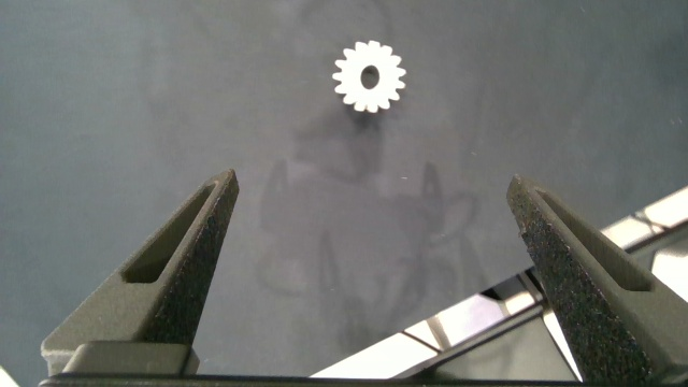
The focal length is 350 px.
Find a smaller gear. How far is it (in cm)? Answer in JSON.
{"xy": [371, 59], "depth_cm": 21.2}
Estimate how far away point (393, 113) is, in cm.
24.3
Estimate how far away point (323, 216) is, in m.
0.258
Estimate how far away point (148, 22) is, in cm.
22.5
